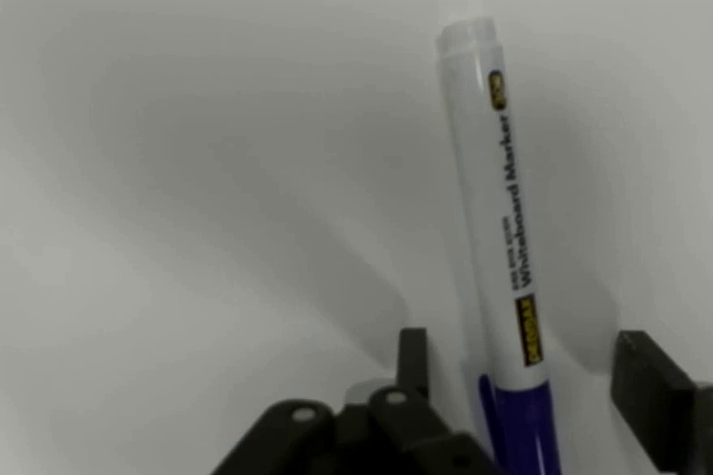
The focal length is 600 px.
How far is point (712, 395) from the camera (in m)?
0.125
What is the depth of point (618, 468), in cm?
18.6
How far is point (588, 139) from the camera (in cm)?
16.0
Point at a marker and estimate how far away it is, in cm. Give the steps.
Pixel: (517, 395)
Opposite edges: (473, 259), (529, 252)
Size in the image = sqrt((529 - 473)^2 + (259 - 252)^2) = 56 px
Physical size ≈ 1.5 cm
Depth = focal length * physical size / size in the image = 600 * 1.5 / 56 = 16.1 cm
